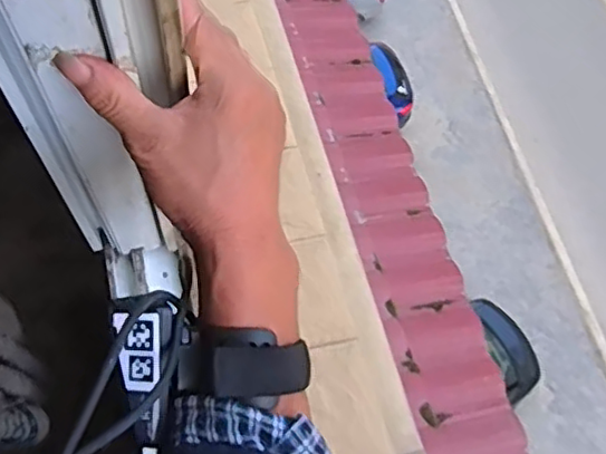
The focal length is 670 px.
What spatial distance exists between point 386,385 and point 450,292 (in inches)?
31.53

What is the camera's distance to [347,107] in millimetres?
1564

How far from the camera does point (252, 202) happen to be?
344 mm

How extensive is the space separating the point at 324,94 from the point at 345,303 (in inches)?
37.98

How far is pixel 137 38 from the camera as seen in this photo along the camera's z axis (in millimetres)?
334

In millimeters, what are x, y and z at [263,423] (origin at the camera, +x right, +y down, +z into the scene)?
(-20, 88, 327)

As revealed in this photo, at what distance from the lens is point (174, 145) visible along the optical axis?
13.15 inches

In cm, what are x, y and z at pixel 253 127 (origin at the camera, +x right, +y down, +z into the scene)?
(-2.6, -5.2, 34.3)

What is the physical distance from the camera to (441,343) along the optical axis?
140.3 centimetres

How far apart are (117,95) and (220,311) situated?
120 mm

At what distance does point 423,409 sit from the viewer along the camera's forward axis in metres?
1.319

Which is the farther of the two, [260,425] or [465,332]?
[465,332]

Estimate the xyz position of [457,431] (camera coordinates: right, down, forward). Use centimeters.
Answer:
(26.1, 35.3, 134.9)

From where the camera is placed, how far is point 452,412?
1.359 m

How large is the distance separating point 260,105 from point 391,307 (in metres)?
1.066

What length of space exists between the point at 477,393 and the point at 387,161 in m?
0.490

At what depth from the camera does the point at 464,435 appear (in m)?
1.349

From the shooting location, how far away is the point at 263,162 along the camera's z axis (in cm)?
35.0

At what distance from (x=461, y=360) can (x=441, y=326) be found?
69 millimetres

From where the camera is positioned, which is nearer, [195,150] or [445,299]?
[195,150]

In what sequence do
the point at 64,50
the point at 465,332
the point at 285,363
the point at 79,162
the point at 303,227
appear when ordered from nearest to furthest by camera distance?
the point at 64,50
the point at 285,363
the point at 79,162
the point at 303,227
the point at 465,332

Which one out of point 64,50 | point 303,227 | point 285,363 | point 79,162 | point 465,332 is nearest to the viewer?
point 64,50

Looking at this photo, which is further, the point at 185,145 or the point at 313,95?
the point at 313,95
